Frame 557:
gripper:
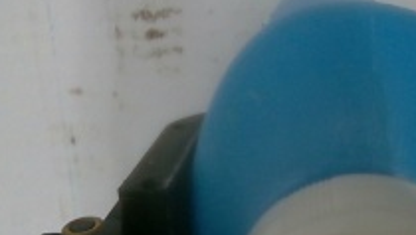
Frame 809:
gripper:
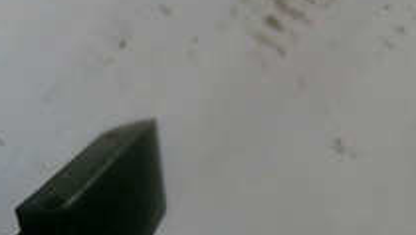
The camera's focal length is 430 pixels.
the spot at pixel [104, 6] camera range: 255 mm
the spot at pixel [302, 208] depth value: 250 mm
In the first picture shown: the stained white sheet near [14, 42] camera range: 275 mm
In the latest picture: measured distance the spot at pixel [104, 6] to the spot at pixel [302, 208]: 162 mm
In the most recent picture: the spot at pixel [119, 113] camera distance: 262 mm
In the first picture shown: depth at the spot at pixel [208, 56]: 257 mm
